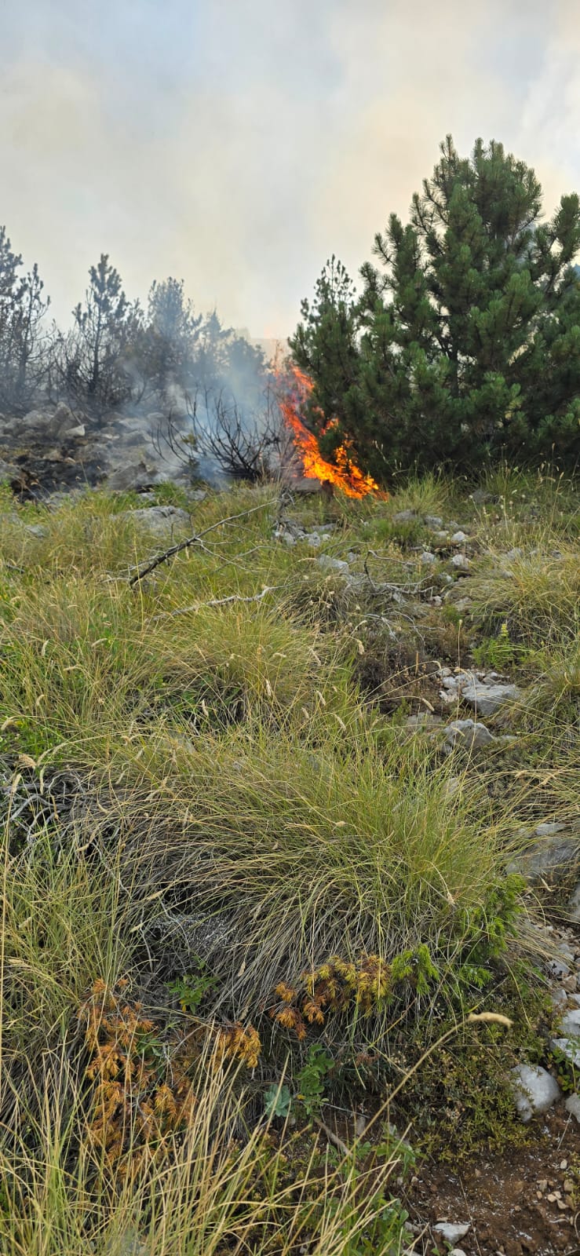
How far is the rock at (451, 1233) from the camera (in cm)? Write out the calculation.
Endpoints: (432, 1228), (468, 1230)
Actual span ≈ 7.6 cm
Span in the image = √((468 − 432)² + (1230 − 1228)²) = 36 px
Focal length ≈ 700 px
Distance from the camera = focal length × actual span ÷ span in the image = 700 × 7.6 ÷ 36 = 147.8 cm
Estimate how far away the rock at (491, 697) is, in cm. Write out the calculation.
Endpoints: (461, 694), (520, 694)
Actual span ≈ 28.3 cm
Span in the image = 520 − 461 = 59 px
Distance from the camera = focal length × actual span ÷ span in the image = 700 × 28.3 ÷ 59 = 335.8 cm
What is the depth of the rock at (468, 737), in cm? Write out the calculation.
Endpoints: (443, 735), (494, 738)
Actual span ≈ 22.1 cm
Span in the image = √((494 − 443)² + (738 − 735)²) = 51 px
Distance from the camera = focal length × actual span ÷ span in the image = 700 × 22.1 ÷ 51 = 303.3 cm
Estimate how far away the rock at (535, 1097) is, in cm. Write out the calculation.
Endpoints: (526, 1064), (526, 1122)
Actual span ≈ 14.5 cm
Span in the image = 1122 − 1064 = 58 px
Distance from the camera = focal length × actual span ÷ span in the image = 700 × 14.5 ÷ 58 = 175.0 cm
